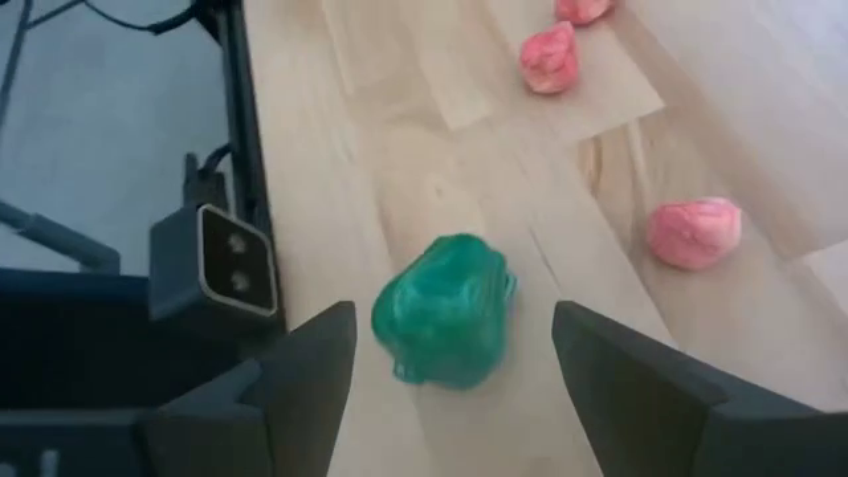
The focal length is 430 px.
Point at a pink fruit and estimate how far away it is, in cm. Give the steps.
Location: (693, 227)
Opposite edges: (693, 202), (693, 269)
Apparent span = 269 - 202 = 67 px
Physical span ≈ 2.4 cm
Depth = focal length · physical span / apparent span = 430 · 2.4 / 67 = 15.4 cm
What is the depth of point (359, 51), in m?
0.255
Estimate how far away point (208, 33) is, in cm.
32.7
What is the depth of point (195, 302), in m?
0.155
